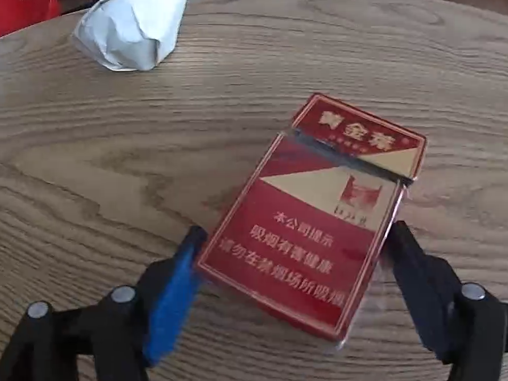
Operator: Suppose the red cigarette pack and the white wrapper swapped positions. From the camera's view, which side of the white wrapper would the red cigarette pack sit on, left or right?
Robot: left
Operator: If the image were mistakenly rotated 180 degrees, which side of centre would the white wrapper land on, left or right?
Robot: right
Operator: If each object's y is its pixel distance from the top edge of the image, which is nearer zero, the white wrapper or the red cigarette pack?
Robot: the white wrapper
